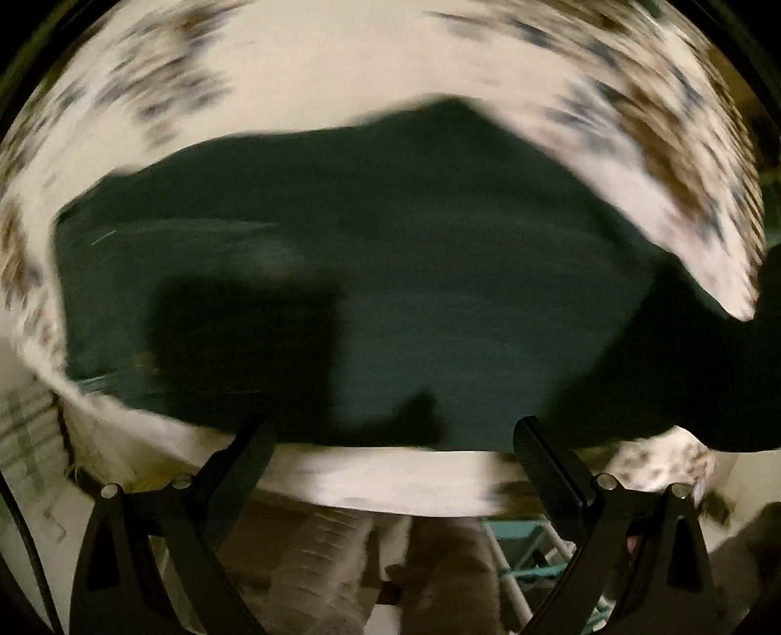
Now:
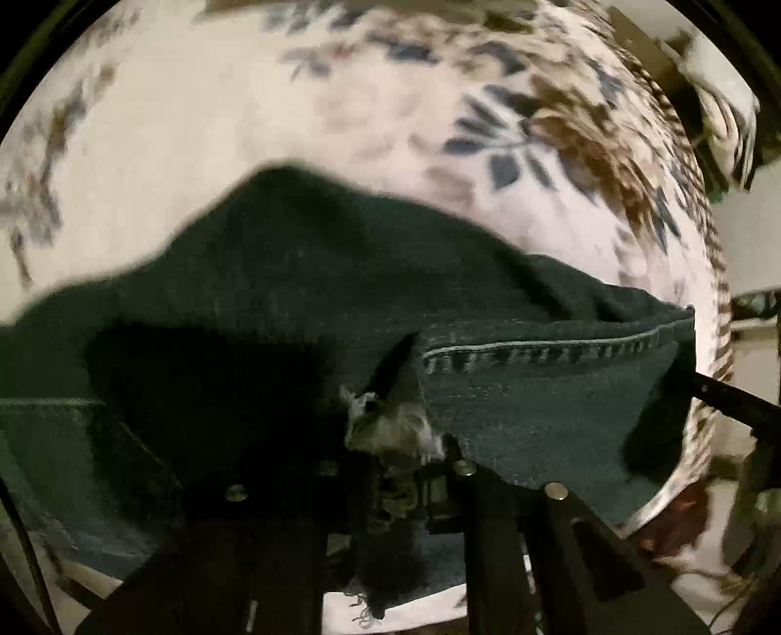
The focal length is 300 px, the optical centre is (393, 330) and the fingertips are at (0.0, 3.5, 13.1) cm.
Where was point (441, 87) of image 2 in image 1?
[551, 68]
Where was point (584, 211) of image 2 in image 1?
[647, 189]
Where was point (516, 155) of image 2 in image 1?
[604, 134]
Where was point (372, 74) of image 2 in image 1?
[502, 46]
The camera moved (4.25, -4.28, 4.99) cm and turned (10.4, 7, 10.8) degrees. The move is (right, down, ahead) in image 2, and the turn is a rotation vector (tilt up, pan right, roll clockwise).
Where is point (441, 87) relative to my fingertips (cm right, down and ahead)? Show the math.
Match in image 1: (551, 68)
Lens distortion: too large to triangulate
Estimated depth ≈ 16.8 cm
Right of the camera ≈ 3.6 cm
Down from the camera ≈ -18.3 cm
From the fingertips = (right, down, depth) - fingertips = (3.6, -18.3, 16.8) - (0.0, 3.5, 13.1) = (3.6, -21.8, 3.7) cm
If I closed now, would that point be between the fingertips? no
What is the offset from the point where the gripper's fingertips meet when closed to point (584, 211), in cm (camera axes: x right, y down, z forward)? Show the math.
Match in image 1: (647, 189)
Lens distortion: too large to triangulate
Estimated depth ≈ 17.1 cm
Right of the camera ≈ 13.8 cm
Down from the camera ≈ -8.6 cm
From the fingertips = (right, down, depth) - fingertips = (13.8, -8.6, 17.1) - (0.0, 3.5, 13.1) = (13.8, -12.1, 4.0) cm
If I closed now, would that point be between the fingertips? no
